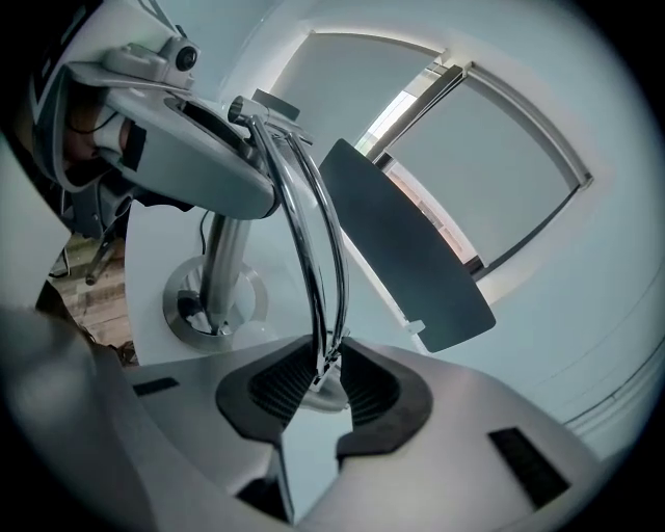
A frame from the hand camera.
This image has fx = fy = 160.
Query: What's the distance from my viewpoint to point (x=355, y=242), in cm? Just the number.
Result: 55.0
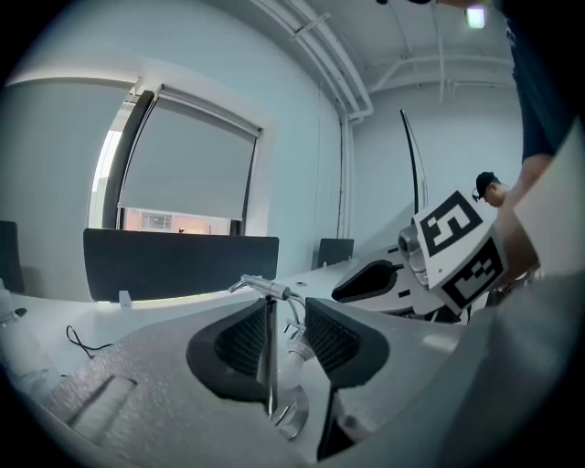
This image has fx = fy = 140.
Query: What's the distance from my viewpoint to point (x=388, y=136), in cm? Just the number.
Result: 137.2
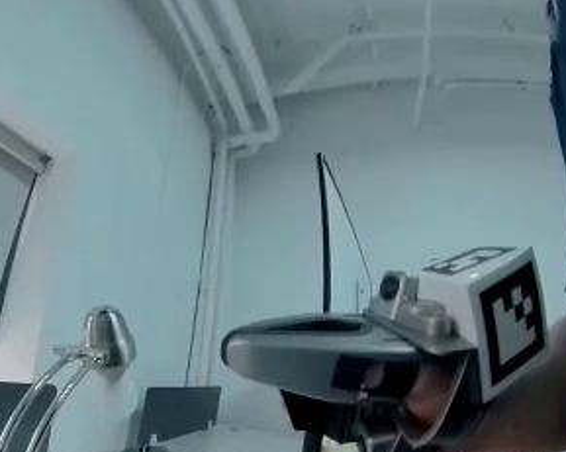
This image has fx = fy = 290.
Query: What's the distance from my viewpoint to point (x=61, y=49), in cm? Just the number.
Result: 80.0
